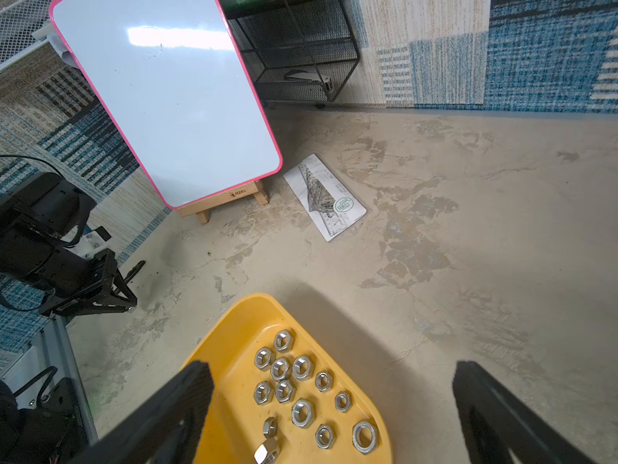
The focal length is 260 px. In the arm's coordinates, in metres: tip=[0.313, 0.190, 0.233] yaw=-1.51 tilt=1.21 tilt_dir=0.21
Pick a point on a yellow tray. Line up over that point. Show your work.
Yellow tray: pixel (245, 331)
Spot straight below the gripper: (412, 439)
Error right in the picture ≈ -0.201 m
Error up in the picture ≈ 0.112 m
Picture right, in the arm's axes = (cos(yaw), sin(yaw)) = (cos(-1.51), sin(-1.51)) = (0.061, -0.998)
Picture up, in the arm's axes = (-sin(yaw), cos(yaw)) = (0.998, 0.061)
Move = error right × picture right + error up × picture up = -0.201 × (0.061, -0.998) + 0.112 × (0.998, 0.061) = (0.100, 0.207) m
New position = tip + move = (0.313, 0.190) + (0.100, 0.207) = (0.413, 0.397) m
Distance to move = √(0.100² + 0.207²) = 0.230 m
Lined up before the move (within 0.02 m)? 0.230 ≥ 0.02, so no
